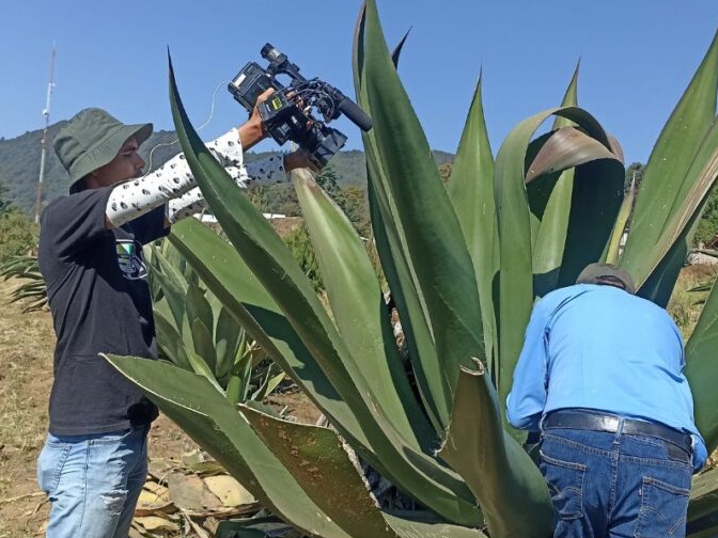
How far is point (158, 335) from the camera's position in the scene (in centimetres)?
407

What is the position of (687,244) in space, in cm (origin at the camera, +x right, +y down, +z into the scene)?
(93, -7, 228)

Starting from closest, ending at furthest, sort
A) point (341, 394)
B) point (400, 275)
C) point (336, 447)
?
1. point (336, 447)
2. point (341, 394)
3. point (400, 275)

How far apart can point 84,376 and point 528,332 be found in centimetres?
107

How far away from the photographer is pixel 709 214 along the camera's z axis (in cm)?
3883

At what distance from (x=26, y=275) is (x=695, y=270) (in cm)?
1158

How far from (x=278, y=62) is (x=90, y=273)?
712 mm

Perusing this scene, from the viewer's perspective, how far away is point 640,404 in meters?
1.62

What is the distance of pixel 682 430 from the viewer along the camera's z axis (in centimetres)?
162

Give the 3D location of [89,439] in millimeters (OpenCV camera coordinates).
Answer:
(-641, 406, 1980)

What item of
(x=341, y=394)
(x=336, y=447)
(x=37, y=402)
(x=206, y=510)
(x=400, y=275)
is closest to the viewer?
(x=336, y=447)

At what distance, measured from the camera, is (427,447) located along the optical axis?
6.77ft

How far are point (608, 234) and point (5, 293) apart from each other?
9935 mm

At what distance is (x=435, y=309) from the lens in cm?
181

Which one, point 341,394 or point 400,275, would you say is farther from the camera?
point 400,275

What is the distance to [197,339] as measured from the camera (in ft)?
13.7

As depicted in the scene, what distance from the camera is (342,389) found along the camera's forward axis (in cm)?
170

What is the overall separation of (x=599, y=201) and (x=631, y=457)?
913 millimetres

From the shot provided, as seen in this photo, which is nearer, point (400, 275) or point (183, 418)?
point (183, 418)

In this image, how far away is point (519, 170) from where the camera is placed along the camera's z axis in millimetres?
1894

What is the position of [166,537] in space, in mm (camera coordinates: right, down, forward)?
(-680, 950, 2915)

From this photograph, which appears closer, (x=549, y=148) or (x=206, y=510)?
(x=549, y=148)

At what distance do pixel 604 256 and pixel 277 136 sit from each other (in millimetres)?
982
